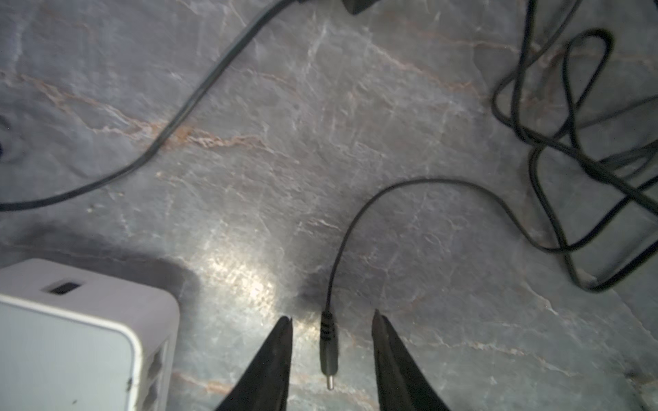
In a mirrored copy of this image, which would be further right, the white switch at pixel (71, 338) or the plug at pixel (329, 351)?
The white switch.
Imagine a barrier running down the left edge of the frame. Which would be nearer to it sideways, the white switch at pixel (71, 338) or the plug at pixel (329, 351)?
The white switch.
